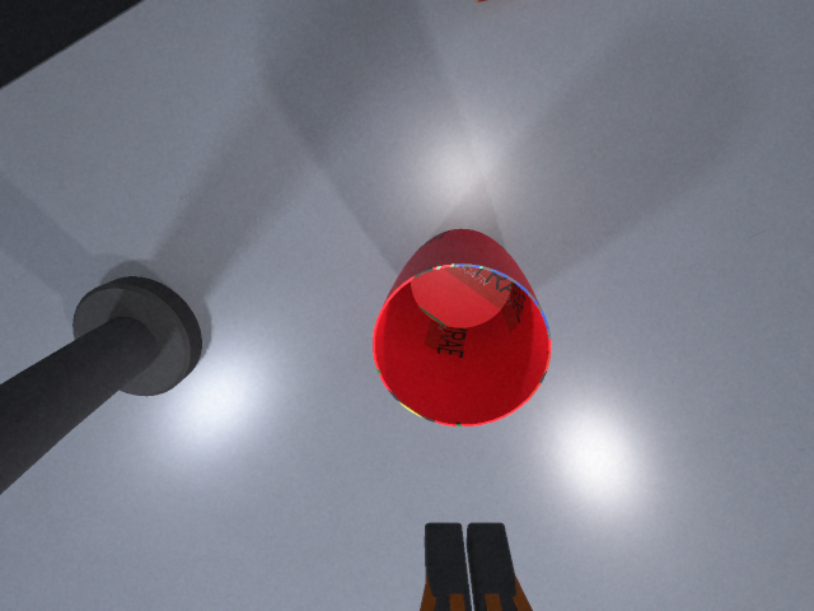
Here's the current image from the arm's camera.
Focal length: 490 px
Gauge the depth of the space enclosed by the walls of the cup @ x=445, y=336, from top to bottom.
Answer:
110 mm
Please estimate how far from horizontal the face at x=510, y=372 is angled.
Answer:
89 deg
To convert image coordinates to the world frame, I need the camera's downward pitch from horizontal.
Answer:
70 deg
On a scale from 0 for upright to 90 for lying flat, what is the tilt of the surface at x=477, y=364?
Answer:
3 deg
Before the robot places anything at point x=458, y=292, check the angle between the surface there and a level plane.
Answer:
0 deg
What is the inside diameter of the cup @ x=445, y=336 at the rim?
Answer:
79 mm
